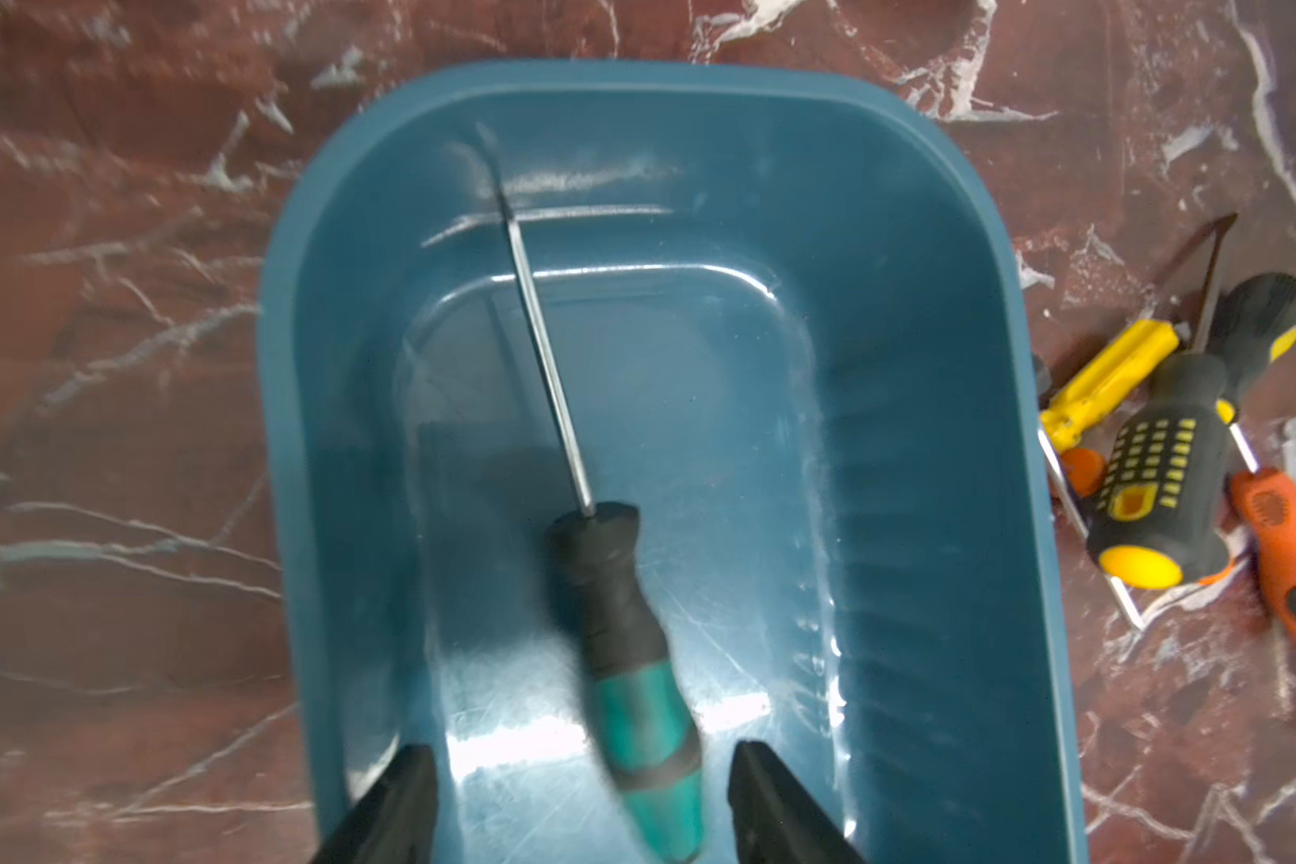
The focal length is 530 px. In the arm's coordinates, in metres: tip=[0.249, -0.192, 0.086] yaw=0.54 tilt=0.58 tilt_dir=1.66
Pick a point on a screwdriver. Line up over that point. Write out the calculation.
Screwdriver: pixel (610, 598)
Where the gripper would land: (522, 656)
Offset right in the image ≈ 0.020 m
Offset up in the image ≈ 0.020 m
Image right, in the arm's axes = (cos(yaw), sin(yaw)) = (cos(0.54), sin(0.54)) = (0.858, 0.514)
Image up, in the arm's axes = (-sin(yaw), cos(yaw)) = (-0.514, 0.858)
Move = offset right × image right + offset up × image up = 0.020 × (0.858, 0.514) + 0.020 × (-0.514, 0.858) = (0.007, 0.027) m
Goal = tip + move = (0.249, -0.192) + (0.007, 0.027) = (0.256, -0.165) m
Length of the move = √(0.007² + 0.027²) = 0.028 m
Lined up before the move (within 0.02 m)? 0.028 ≥ 0.02, so no
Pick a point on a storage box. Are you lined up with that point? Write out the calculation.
Storage box: pixel (933, 485)
Where the gripper would land: (522, 656)
Offset right in the image ≈ 0.109 m
Offset up in the image ≈ 0.046 m
Image right, in the arm's axes = (cos(yaw), sin(yaw)) = (cos(0.54), sin(0.54)) = (0.858, 0.514)
Image up, in the arm's axes = (-sin(yaw), cos(yaw)) = (-0.514, 0.858)
Move = offset right × image right + offset up × image up = 0.109 × (0.858, 0.514) + 0.046 × (-0.514, 0.858) = (0.070, 0.095) m
Goal = tip + move = (0.249, -0.192) + (0.070, 0.095) = (0.319, -0.097) m
Length of the move = √(0.070² + 0.095²) = 0.118 m
Lined up (within 0.02 m)? 0.118 ≥ 0.02, so no
